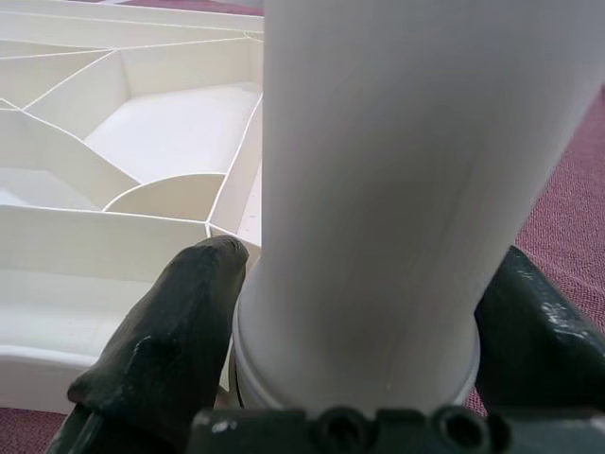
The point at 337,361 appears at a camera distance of 63 millimeters.
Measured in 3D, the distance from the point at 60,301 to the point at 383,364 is 122 millimeters.
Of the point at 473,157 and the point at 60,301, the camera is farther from the point at 60,301.
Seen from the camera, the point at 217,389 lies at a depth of 69 millimeters.
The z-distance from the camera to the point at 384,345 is 61 millimeters.
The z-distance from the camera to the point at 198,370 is 62 millimeters.
